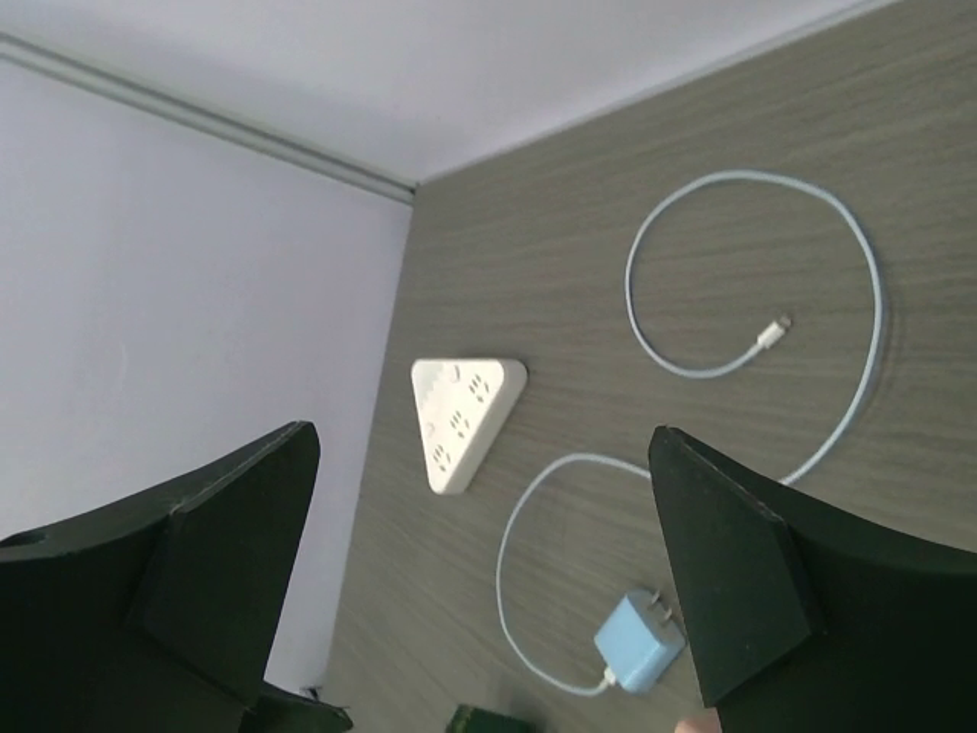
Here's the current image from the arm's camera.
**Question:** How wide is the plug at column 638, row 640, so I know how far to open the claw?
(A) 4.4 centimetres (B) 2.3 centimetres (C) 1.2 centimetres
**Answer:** A

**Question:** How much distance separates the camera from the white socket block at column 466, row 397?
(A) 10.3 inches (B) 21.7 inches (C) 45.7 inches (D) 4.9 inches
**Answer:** B

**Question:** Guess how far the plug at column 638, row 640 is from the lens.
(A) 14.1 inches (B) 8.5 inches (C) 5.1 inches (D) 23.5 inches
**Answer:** A

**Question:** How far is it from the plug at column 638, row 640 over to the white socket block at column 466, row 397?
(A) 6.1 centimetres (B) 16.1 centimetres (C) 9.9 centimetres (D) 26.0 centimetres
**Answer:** D

